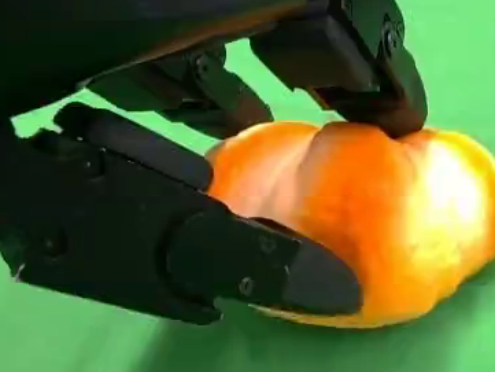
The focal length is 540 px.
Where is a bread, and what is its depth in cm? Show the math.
Location: (405, 214)
Opposite edges: (356, 328), (363, 125)
Span in pixels = √((363 − 356)² + (328 − 125)²) = 203 px
Physical span ≈ 5.3 cm
Distance from the camera = focal length × physical span / span in pixels = 540 × 5.3 / 203 = 14.1 cm
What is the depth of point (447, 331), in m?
0.15
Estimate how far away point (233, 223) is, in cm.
10.2
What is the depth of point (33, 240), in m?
0.08
